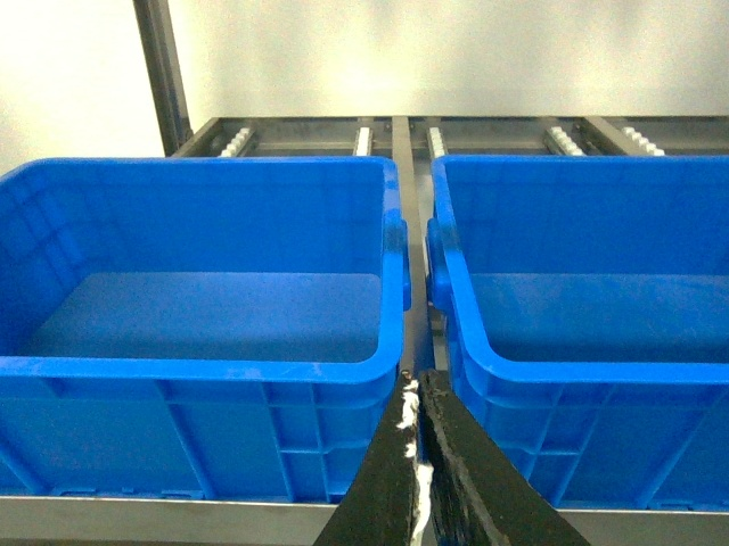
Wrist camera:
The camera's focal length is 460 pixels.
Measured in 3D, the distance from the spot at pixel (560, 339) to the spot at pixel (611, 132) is 26.6 inches.
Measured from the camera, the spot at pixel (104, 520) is 13.9 inches away.
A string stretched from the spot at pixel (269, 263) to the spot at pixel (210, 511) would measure 12.2 inches.
